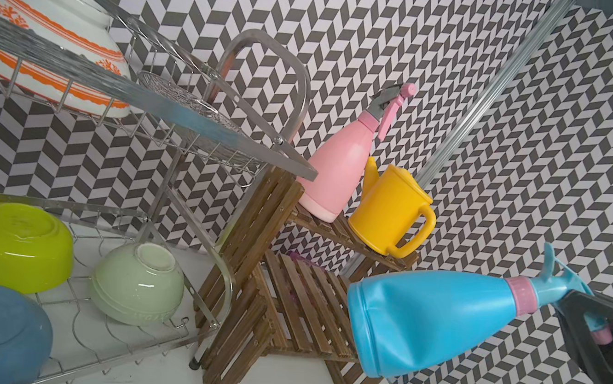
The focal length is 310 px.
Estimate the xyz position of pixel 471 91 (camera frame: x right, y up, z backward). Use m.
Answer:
(0.439, 0.245, -0.860)

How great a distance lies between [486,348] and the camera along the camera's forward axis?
68.6 cm

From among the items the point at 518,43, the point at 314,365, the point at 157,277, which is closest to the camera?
the point at 157,277

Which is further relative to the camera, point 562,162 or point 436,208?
point 436,208

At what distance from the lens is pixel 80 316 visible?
1.291ft

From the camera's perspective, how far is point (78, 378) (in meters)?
0.341

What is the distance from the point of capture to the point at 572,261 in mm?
633

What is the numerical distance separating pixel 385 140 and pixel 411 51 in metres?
0.191

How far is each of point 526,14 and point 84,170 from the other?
103.5 cm

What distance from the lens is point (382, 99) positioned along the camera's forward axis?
0.406 m

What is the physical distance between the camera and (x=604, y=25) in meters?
0.746

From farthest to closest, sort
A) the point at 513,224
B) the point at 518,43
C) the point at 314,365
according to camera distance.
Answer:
the point at 518,43, the point at 513,224, the point at 314,365

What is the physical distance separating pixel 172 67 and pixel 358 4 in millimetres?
356

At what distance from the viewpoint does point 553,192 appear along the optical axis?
0.701 meters

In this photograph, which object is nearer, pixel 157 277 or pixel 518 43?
pixel 157 277

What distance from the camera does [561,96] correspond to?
2.500 ft

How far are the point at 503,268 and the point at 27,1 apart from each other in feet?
2.887

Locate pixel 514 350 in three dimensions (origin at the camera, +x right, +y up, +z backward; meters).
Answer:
(0.456, -0.325, -0.647)

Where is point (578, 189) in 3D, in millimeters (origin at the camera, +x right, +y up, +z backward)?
(585, 3, -671)

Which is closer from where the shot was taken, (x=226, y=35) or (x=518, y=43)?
(x=226, y=35)

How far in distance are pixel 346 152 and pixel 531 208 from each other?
572 mm

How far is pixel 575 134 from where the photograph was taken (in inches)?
28.13

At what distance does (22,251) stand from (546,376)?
2.935 ft
